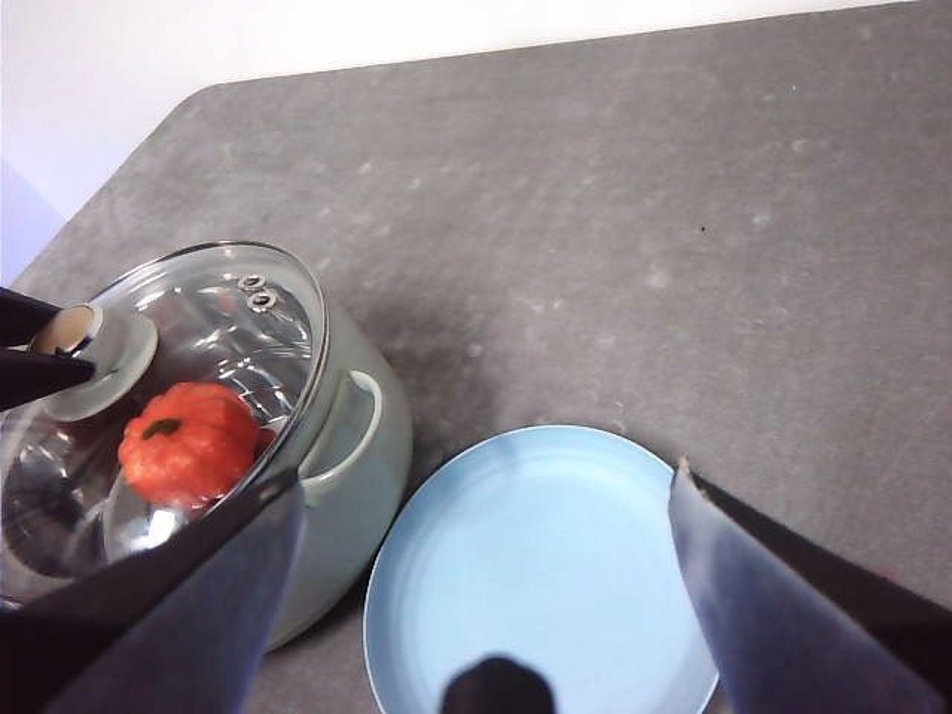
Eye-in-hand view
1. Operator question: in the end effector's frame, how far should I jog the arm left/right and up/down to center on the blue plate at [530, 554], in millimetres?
26 mm right; 180 mm down
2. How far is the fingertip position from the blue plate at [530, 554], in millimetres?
278 mm
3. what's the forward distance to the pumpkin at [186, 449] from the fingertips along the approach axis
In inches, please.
9.0 in
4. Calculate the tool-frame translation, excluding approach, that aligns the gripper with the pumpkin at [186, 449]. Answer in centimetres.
17.4 cm left; 12.0 cm down
